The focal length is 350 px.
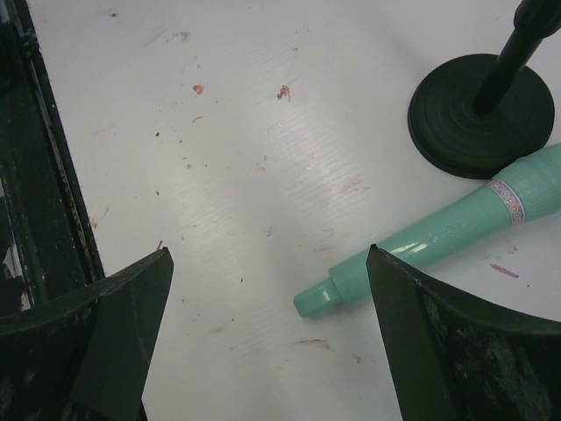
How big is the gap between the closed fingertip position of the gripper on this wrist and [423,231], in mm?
146

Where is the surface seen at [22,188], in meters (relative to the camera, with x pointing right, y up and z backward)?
(-0.286, 0.027, -0.373)

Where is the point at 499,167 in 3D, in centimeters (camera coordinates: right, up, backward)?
(16.8, 3.5, -26.5)

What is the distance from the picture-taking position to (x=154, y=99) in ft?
1.20

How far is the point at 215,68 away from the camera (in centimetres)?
35.9

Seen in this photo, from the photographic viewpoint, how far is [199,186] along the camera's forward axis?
329 mm

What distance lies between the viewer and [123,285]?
0.344 ft

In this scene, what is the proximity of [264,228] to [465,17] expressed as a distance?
27.0 centimetres

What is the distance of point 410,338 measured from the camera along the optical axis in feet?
0.33

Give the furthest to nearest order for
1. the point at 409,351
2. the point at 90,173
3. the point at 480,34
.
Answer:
the point at 90,173, the point at 480,34, the point at 409,351

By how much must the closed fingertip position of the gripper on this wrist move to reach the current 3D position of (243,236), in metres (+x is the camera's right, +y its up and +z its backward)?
(-0.029, -0.002, -0.159)

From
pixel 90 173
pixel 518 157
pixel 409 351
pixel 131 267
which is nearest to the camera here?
pixel 409 351

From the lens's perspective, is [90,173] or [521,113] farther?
[90,173]

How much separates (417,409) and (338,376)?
182mm

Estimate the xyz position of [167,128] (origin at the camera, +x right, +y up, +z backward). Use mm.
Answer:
(-118, 86, -353)

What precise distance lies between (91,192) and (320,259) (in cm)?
24.5

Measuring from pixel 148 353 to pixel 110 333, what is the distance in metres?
0.03

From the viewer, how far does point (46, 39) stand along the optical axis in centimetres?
42.3

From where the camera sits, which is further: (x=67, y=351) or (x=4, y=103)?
(x=4, y=103)

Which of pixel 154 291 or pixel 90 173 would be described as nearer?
pixel 154 291

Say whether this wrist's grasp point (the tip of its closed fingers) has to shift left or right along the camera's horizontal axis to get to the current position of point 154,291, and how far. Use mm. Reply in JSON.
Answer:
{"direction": "left", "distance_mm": 43}

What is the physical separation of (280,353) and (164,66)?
31.7 cm

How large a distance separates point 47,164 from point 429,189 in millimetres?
393

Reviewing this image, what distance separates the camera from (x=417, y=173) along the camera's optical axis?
0.951 ft

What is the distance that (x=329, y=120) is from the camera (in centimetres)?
31.8

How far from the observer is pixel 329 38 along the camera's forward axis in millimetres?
340

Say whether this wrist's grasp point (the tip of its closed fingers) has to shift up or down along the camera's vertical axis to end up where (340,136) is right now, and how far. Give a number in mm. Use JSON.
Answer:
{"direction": "up", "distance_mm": 88}
